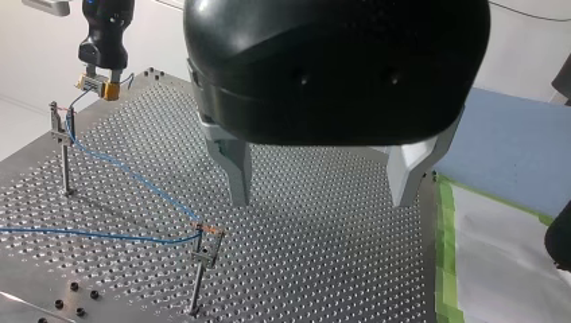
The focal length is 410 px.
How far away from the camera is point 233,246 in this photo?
69.4 cm

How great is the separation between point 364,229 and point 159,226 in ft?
1.293

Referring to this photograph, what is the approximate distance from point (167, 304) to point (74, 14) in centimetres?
148.1

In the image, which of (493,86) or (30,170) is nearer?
(30,170)

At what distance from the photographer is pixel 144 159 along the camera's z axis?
2.661 feet

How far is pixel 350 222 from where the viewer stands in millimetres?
832

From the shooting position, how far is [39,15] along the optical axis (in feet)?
5.447

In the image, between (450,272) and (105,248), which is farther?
(450,272)

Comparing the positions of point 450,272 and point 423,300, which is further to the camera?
point 450,272

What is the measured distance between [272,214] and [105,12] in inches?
17.40

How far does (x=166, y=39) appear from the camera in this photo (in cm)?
153.6

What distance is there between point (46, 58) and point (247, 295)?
164.5 centimetres

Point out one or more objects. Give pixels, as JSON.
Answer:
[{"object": "cable", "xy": [151, 186]}]

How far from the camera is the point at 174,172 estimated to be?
31.62 inches

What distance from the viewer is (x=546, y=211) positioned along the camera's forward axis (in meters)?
1.095

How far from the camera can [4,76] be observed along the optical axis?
186.3 cm

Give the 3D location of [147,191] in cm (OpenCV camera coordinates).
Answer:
(-25.6, 3.8, 74.3)

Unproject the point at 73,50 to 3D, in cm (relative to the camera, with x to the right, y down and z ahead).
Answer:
(-89.6, -50.0, 171.1)
